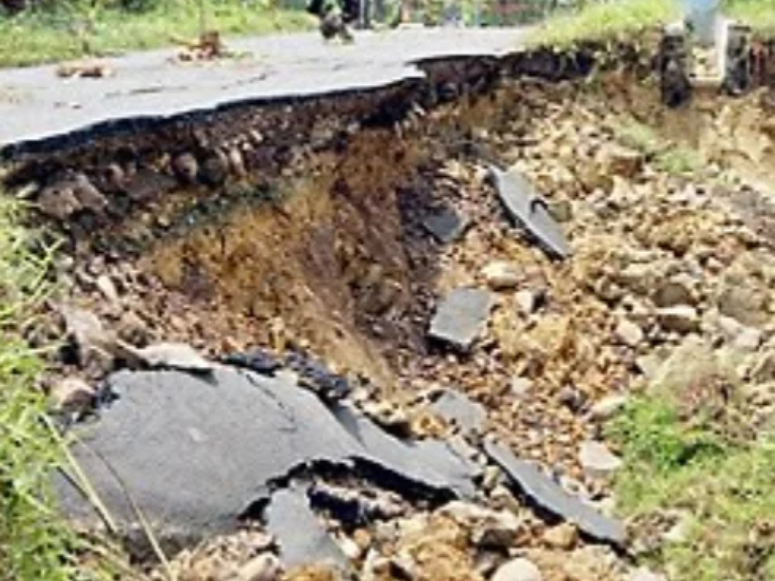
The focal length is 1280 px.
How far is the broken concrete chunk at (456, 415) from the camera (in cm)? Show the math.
Edges: (433, 396), (486, 429)
True span ≈ 23.3 cm
Apparent span = √((486 − 433)² + (429 − 396)²) = 62 px
Distance = focal length × true span / apparent span = 1280 × 23.3 / 62 = 481.0 cm
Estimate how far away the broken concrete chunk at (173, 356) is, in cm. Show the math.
Edges: (134, 354), (216, 362)
True span ≈ 20.3 cm
Apparent span = √((216 − 134)² + (362 − 354)²) = 82 px
Distance = focal length × true span / apparent span = 1280 × 20.3 / 82 = 316.9 cm
